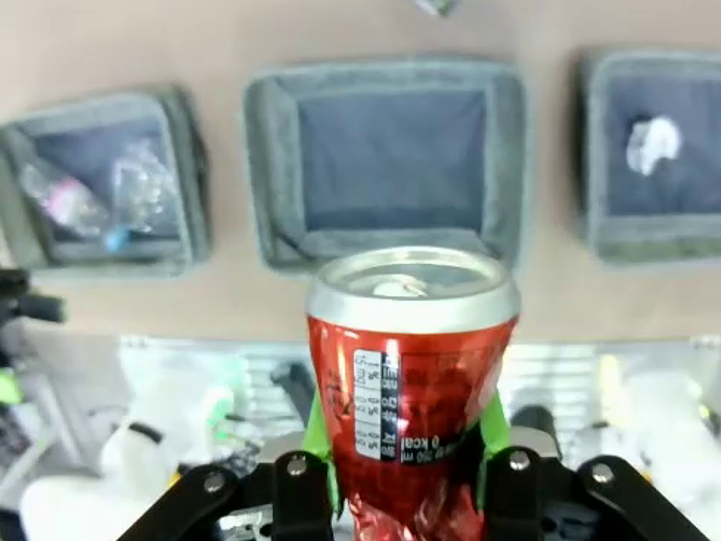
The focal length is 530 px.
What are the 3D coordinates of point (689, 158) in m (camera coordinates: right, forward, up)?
(0.381, 0.541, 0.129)

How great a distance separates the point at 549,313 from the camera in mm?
648

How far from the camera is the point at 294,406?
88.1 centimetres

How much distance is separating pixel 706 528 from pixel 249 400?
732 millimetres

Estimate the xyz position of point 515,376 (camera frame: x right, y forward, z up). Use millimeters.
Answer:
(255, 864, -176)

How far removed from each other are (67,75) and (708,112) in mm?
788

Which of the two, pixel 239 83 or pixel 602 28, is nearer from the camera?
pixel 602 28

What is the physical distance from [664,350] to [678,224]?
1.016ft

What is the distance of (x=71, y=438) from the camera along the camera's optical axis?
2098 millimetres

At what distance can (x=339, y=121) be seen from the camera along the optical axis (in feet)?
1.912

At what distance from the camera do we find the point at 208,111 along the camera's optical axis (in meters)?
0.602

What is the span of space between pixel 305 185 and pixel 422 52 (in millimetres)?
199

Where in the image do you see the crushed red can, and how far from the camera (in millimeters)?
[410, 385], 104 millimeters

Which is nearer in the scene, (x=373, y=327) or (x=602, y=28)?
(x=373, y=327)

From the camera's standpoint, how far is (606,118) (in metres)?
0.538

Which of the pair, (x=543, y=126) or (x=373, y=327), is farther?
(x=543, y=126)

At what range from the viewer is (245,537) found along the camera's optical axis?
103mm

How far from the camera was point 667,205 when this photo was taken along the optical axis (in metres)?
0.566
